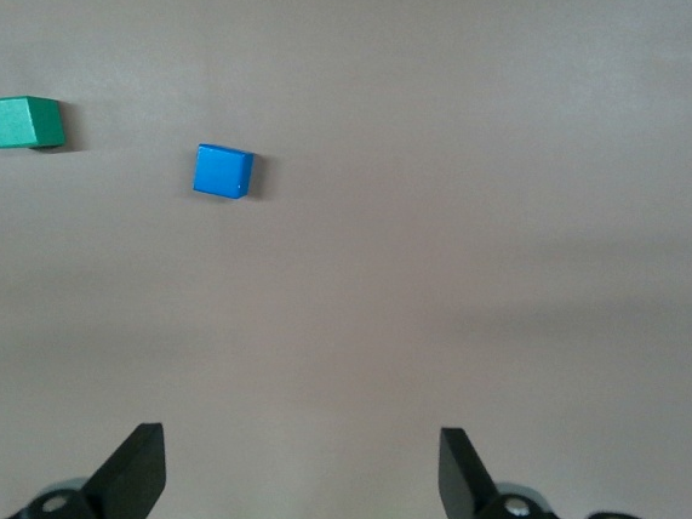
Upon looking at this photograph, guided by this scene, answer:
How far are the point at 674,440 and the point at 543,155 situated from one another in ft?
1.348

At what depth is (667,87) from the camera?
19.81 inches

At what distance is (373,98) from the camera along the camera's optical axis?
1.690 ft

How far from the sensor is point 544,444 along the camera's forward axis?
60.8cm

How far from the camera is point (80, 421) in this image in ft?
2.041

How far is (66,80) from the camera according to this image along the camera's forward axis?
51.9 centimetres

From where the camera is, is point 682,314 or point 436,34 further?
point 682,314

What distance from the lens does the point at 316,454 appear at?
24.49 inches

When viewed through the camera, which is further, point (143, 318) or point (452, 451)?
point (143, 318)

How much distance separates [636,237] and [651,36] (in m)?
0.212

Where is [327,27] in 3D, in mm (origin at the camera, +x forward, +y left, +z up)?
(499, 19, 246)

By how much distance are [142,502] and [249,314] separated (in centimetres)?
45.1

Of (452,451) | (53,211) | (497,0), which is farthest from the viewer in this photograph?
(53,211)

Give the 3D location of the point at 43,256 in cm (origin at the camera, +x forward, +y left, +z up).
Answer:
(56.9, 37.5, 0.4)

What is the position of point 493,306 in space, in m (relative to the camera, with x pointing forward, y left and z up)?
(0.566, -0.178, -0.056)

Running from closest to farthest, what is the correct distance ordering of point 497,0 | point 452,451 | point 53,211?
point 452,451
point 497,0
point 53,211

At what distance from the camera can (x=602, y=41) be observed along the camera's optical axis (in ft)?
1.623

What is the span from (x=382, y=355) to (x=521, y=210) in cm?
23.9

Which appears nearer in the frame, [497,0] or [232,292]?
[497,0]

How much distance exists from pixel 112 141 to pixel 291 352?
1.073 ft

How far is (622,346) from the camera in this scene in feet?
1.880

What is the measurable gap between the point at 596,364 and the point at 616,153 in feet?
0.834

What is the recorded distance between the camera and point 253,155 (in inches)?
20.95
